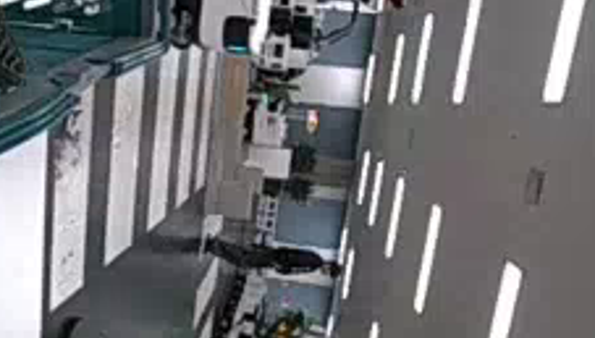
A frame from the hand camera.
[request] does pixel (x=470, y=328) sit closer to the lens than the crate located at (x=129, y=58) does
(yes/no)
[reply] No.
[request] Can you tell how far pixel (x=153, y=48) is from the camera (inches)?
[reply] 16.8
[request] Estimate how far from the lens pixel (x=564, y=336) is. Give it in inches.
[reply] 133.2
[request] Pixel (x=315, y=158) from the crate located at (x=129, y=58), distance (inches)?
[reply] 475.2
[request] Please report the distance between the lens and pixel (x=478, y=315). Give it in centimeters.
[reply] 480.5
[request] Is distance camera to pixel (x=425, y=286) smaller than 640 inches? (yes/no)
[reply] Yes.
